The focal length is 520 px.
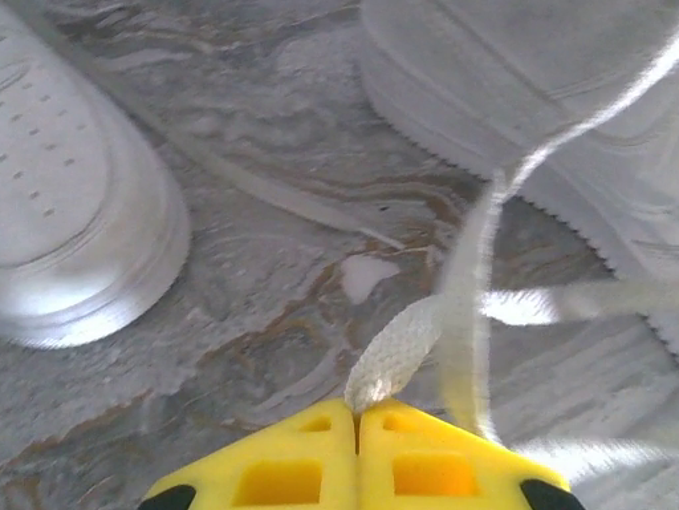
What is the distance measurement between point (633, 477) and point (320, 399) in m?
0.100

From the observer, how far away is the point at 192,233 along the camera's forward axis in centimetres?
21.2

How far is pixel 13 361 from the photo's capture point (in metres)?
0.195

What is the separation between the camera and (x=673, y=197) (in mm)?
132

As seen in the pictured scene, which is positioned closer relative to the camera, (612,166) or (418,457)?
(418,457)

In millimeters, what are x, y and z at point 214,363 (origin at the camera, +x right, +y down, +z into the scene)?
(-45, 38, 188)

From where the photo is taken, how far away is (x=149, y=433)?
0.179 meters

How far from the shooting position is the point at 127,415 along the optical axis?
0.183 meters

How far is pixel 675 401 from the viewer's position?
0.168 metres

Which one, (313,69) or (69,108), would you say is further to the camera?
(313,69)

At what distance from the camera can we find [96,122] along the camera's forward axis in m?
0.178

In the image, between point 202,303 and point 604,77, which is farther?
point 202,303

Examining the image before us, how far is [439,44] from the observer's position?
16.0 centimetres

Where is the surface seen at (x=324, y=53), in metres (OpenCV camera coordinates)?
(-0.007, -0.098, 0.249)

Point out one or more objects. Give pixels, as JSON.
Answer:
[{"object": "white lace", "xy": [394, 355]}]

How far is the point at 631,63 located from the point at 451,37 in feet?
0.176

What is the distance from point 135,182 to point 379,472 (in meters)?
0.141

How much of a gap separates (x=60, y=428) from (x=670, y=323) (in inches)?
8.24
